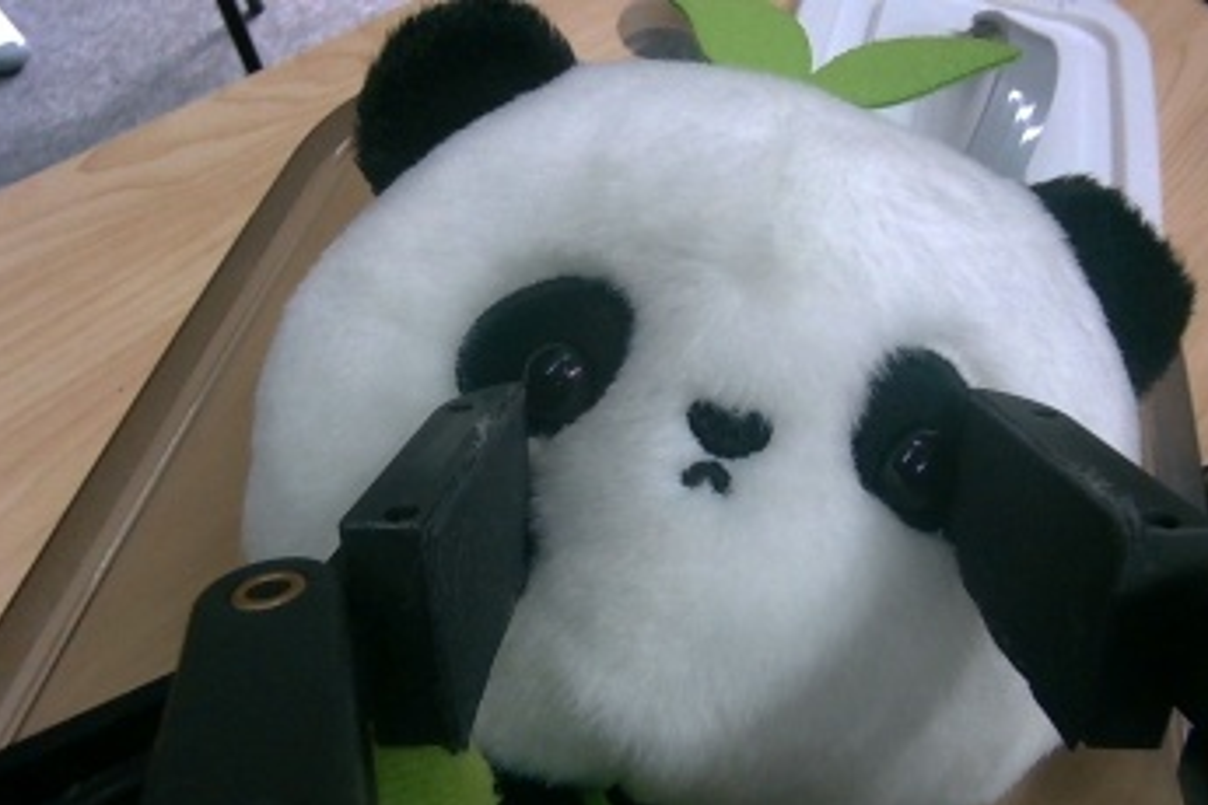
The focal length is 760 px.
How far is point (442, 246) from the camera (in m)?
0.103
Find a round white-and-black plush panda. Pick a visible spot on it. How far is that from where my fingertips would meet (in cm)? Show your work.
Where the fingertips would meet: pixel (737, 471), depth ≈ 11.4 cm
Round white-and-black plush panda: pixel (660, 236), depth ≈ 10.1 cm
Ahead = object depth − fingertip depth = 10.1 − 11.4 = -1.3 cm
Right of the fingertips ≈ -1.1 cm
Down from the fingertips ≈ -3.2 cm
Total distance = √(ahead² + right² + down²) = √((-1.3)² + (-1.1)² + (-3.2)²) = 3.6 cm
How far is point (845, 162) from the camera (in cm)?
10.5
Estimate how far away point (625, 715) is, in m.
0.093
